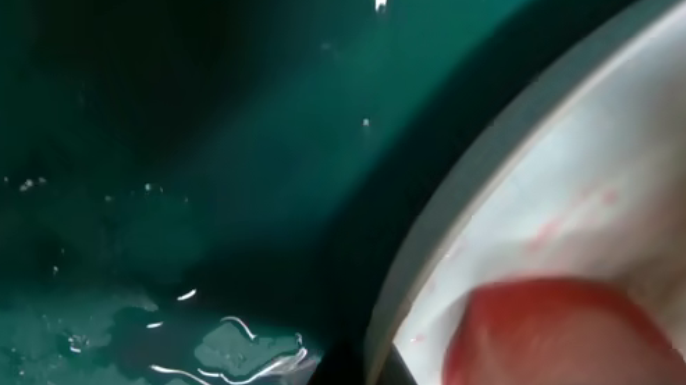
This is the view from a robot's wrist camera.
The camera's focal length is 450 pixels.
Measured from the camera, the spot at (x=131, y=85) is 64 mm away.
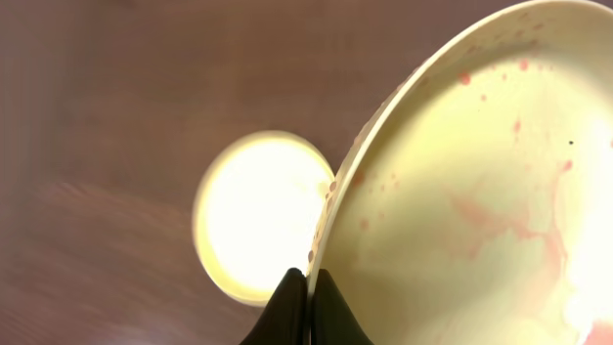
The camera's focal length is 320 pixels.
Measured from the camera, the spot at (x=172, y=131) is 459 mm away.
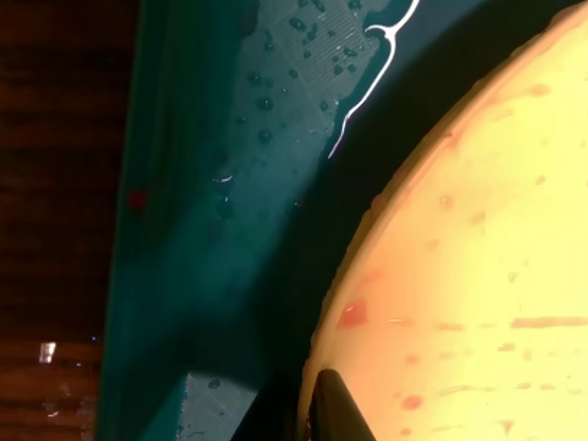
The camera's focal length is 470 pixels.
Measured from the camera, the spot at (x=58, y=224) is 81 mm away.
